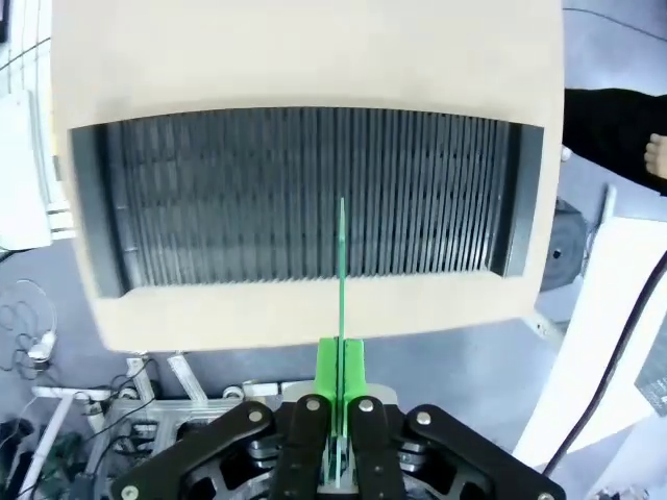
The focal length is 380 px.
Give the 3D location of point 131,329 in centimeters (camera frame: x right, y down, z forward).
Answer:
(-24.7, 8.5, 40.9)

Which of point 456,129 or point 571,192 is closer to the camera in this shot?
point 456,129

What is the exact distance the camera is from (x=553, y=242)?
102.4 cm

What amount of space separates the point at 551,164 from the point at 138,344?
570 millimetres

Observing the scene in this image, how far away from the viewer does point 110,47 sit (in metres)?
0.29

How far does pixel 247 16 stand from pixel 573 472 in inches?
162.76

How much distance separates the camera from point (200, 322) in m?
0.42

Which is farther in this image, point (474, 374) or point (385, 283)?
point (474, 374)

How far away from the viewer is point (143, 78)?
0.31 metres

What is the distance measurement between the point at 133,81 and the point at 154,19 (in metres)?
0.07

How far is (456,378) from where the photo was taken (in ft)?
5.71

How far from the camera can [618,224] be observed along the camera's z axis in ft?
1.55

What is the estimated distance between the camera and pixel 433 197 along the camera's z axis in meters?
0.38

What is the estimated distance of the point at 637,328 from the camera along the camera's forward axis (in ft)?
1.93

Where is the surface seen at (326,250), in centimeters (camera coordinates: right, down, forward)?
(-0.6, -1.1, 38.5)

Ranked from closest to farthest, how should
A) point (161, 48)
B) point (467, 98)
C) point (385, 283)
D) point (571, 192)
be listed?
point (161, 48) → point (467, 98) → point (385, 283) → point (571, 192)

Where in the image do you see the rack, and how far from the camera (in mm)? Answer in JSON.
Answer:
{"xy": [313, 198], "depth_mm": 361}

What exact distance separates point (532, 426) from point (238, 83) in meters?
0.77
